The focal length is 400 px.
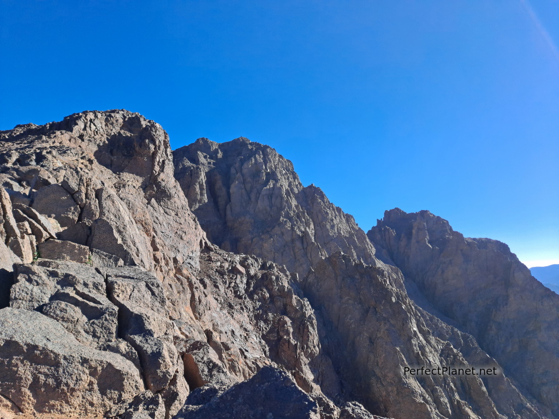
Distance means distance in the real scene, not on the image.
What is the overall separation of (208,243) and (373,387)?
603 inches

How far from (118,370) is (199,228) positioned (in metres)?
22.1

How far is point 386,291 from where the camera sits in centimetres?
3162

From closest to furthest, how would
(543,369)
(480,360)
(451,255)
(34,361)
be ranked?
(34,361), (480,360), (543,369), (451,255)

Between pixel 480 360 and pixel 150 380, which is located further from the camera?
pixel 480 360

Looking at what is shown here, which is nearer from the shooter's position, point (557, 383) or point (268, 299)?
point (268, 299)

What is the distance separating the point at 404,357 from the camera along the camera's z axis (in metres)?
27.6

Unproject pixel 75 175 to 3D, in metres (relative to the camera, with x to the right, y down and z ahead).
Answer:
(-7.75, -1.30, 15.11)

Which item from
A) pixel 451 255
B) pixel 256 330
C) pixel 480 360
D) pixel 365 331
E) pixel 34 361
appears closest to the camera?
pixel 34 361

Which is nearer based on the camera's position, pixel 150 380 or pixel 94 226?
pixel 150 380

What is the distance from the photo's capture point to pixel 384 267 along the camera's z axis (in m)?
59.6

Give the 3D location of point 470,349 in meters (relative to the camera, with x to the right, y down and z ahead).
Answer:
(20.72, 15.26, 43.19)

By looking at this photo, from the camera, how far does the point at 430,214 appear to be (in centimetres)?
7762

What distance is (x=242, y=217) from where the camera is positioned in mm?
50344

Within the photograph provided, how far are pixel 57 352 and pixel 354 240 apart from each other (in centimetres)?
5407

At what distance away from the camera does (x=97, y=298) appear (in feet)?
30.6

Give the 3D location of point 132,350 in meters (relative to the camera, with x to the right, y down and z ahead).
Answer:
(-3.08, 2.96, 8.34)

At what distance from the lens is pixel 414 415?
24.7 meters

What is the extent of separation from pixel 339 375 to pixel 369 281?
8250mm

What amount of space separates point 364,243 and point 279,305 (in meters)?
36.2

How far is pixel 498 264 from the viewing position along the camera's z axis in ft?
202

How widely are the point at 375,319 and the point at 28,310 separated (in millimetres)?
25254

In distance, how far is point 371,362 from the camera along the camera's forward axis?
89.1 feet
